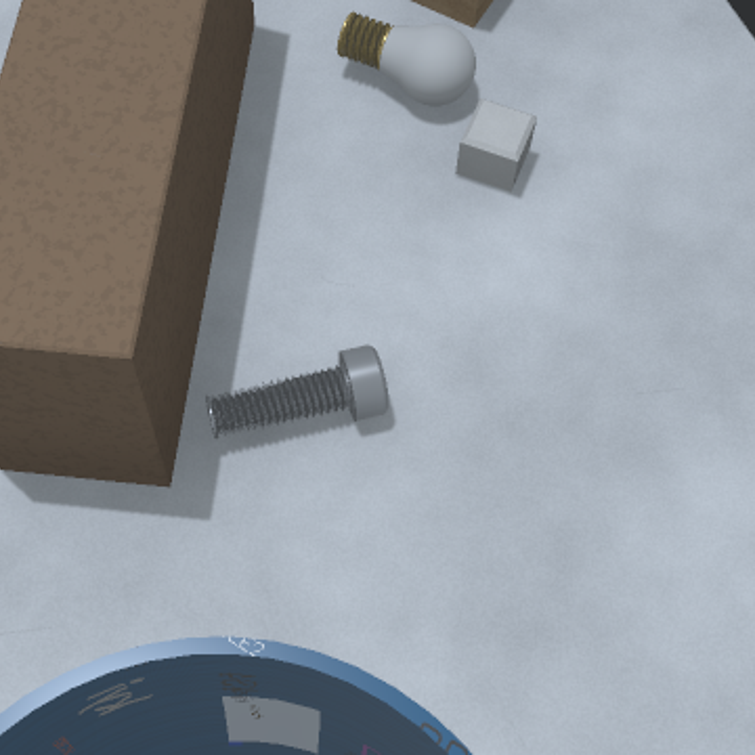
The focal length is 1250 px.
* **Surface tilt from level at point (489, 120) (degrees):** 1
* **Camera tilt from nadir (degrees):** 27
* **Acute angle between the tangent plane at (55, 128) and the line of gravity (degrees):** 90
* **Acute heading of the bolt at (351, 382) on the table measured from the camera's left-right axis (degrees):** 15
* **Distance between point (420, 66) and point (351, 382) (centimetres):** 10.3
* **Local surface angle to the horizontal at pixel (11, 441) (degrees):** 90
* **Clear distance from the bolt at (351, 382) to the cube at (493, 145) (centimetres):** 6.8
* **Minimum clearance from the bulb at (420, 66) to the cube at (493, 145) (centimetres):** 0.8
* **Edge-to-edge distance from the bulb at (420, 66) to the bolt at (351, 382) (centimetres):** 8.5
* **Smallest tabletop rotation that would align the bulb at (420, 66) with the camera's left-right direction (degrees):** 23
